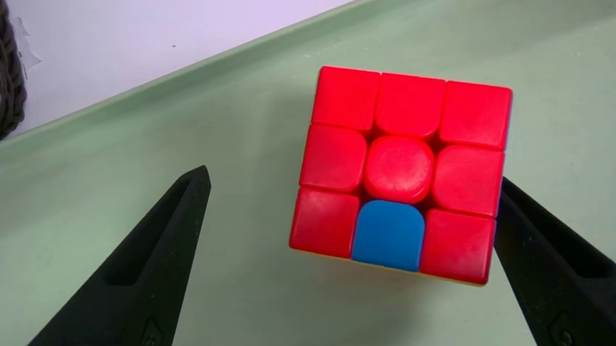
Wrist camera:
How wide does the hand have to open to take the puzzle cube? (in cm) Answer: Roughly 5.6 cm.
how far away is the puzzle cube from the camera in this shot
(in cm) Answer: It's about 10.0 cm away.
